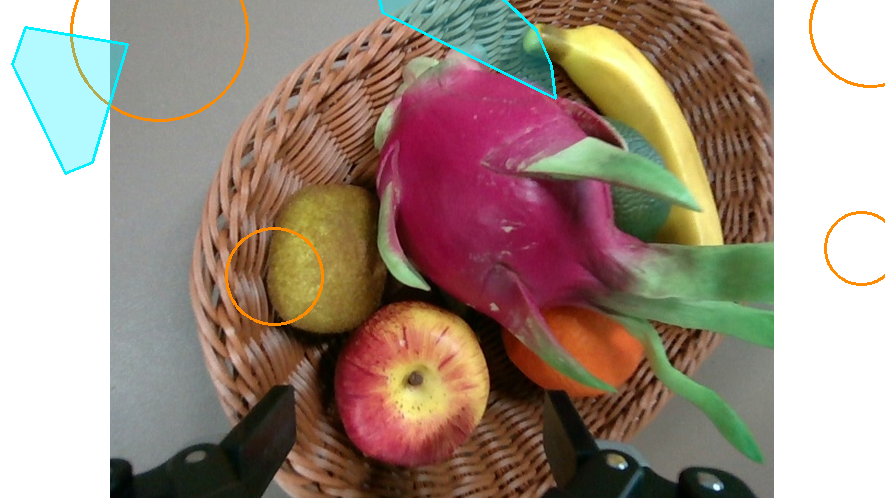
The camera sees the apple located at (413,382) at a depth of 17.0 cm.
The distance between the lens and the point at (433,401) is 17.1 cm.
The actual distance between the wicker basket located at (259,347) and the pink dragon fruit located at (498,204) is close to 11.2 cm.
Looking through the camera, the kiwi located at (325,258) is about 17.3 cm away.
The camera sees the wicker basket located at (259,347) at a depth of 17.2 cm.
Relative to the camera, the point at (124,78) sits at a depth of 21.3 cm.
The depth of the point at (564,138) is 16.4 cm.
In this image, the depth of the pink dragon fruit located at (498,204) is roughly 15.7 cm.
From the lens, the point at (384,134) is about 20.5 cm away.
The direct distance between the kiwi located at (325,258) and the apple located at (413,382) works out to 6.2 cm.
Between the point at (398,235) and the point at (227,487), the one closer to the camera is the point at (227,487).
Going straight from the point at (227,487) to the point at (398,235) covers 10.9 cm.
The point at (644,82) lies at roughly 25.3 cm from the camera.
